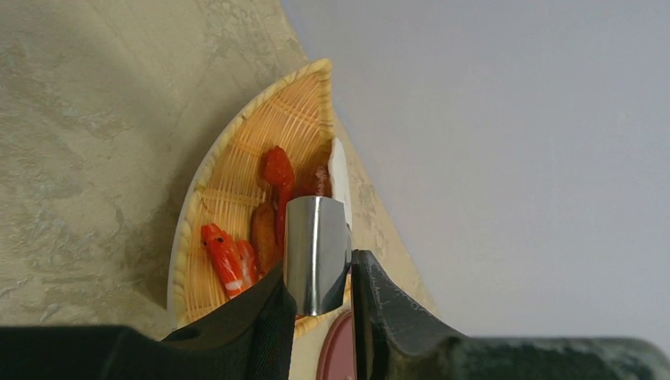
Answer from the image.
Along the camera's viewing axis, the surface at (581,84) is 376 mm out.
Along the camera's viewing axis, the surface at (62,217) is 195 mm out.
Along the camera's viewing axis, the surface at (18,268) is 178 mm out.
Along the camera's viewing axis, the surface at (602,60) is 353 mm out.
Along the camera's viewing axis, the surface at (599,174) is 451 mm out.
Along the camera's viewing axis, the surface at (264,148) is 312 mm out.
